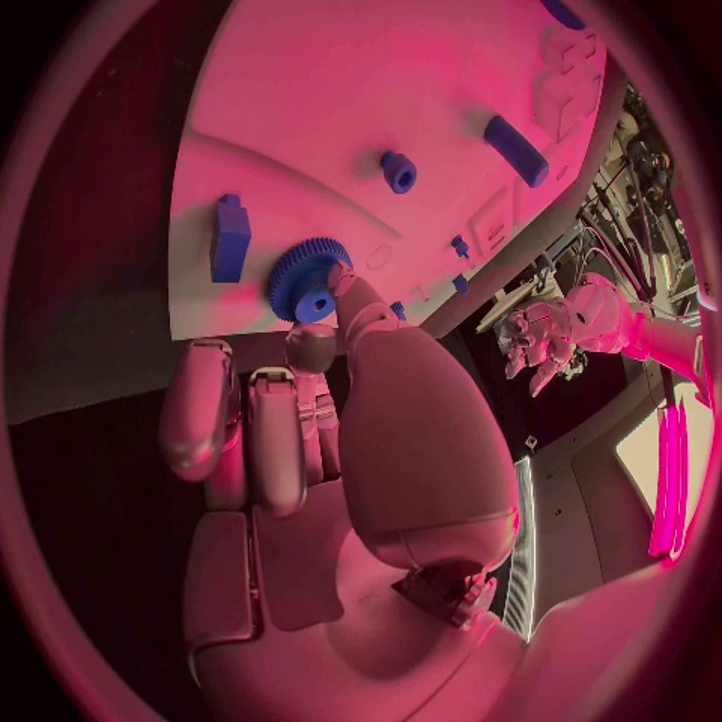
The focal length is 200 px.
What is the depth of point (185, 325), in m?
0.10
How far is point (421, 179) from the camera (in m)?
0.09
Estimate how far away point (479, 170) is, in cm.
9.8
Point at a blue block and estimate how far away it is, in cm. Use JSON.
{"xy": [230, 236], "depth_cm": 5.7}
